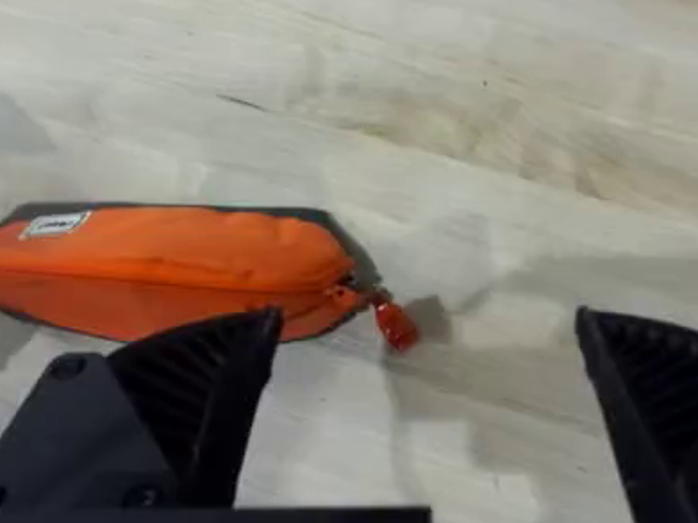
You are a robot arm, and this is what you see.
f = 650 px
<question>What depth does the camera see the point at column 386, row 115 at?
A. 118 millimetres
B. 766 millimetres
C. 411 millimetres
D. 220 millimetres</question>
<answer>C.</answer>
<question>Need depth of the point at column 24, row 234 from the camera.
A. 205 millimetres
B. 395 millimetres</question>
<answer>B.</answer>
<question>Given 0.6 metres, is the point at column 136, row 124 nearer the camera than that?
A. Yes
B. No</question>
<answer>A.</answer>
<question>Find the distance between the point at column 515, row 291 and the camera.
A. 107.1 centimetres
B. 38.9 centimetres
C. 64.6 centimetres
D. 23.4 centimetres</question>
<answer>B.</answer>
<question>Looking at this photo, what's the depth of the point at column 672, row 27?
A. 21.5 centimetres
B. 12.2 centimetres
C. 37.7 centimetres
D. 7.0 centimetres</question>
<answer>C.</answer>
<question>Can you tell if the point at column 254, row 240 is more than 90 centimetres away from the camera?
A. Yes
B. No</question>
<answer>B.</answer>
